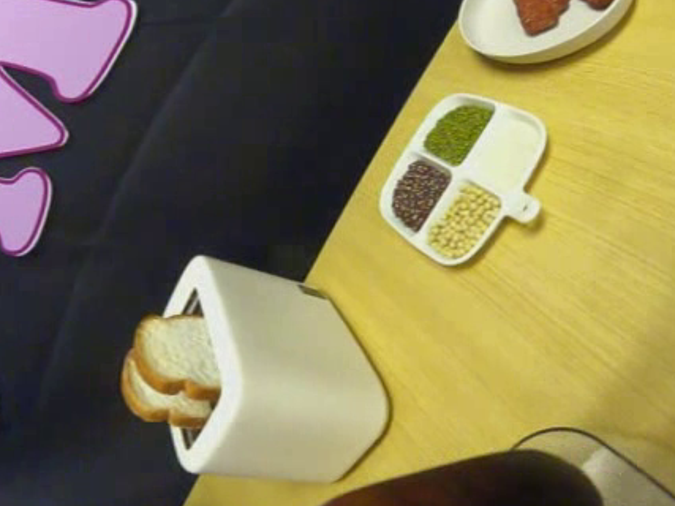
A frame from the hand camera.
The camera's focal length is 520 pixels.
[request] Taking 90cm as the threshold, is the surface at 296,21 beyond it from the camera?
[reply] No.
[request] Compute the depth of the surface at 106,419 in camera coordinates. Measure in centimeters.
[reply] About 64.3cm.
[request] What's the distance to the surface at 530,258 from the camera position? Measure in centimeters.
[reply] It's roughly 36.4cm from the lens.
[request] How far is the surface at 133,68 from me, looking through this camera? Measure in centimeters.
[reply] It's 52.5cm away.
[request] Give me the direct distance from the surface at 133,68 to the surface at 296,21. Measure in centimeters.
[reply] It's about 21.1cm.
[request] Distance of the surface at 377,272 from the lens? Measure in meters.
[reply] Its depth is about 0.506m.
